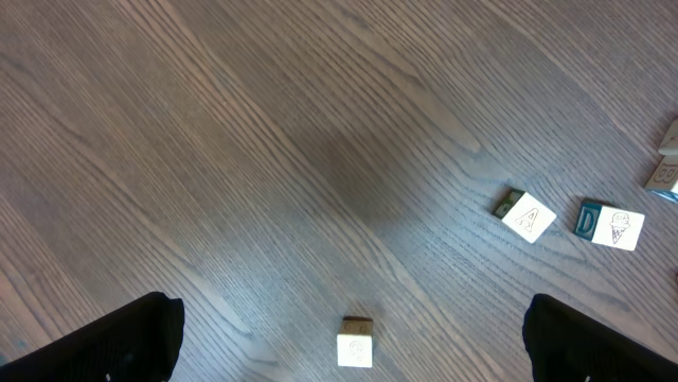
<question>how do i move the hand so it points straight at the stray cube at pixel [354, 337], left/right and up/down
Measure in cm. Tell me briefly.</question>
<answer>Approximately 1.3 cm right and 17.5 cm down.</answer>
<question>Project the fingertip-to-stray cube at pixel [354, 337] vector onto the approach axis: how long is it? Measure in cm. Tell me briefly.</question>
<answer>14.3 cm or so.</answer>
